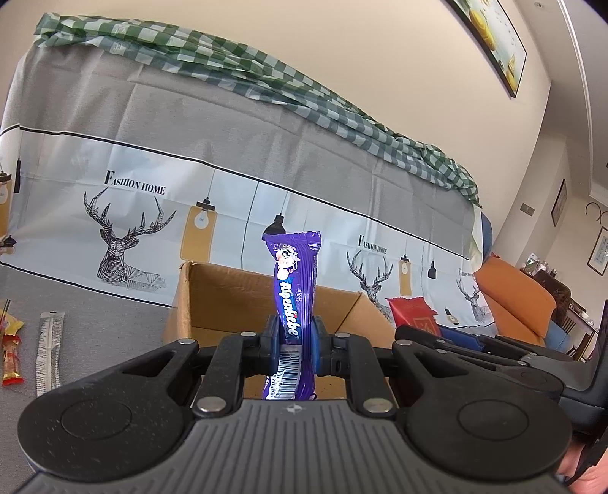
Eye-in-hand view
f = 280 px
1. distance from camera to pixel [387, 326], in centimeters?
~38.5 cm
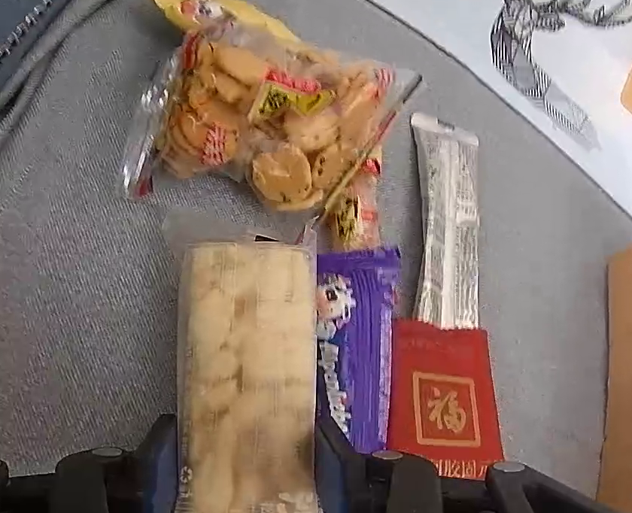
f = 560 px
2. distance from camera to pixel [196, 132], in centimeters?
~18.6 cm
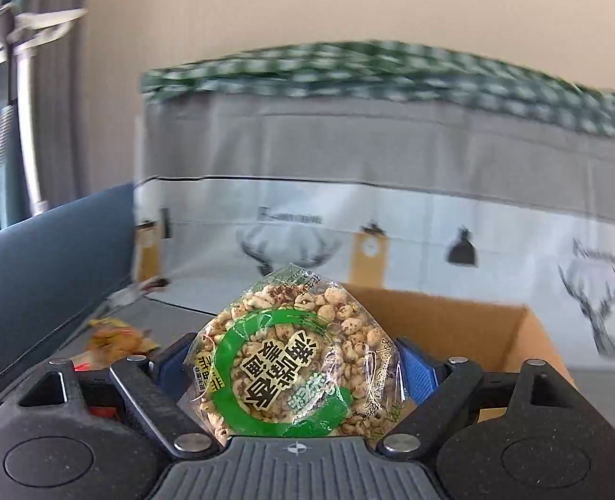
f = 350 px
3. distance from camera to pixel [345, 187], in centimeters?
~63.6 cm
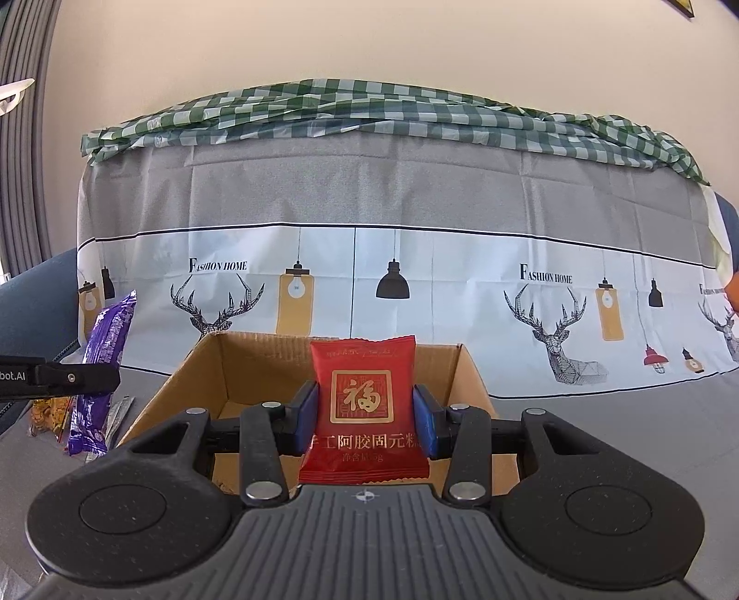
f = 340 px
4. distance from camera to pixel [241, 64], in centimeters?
~63.0 cm
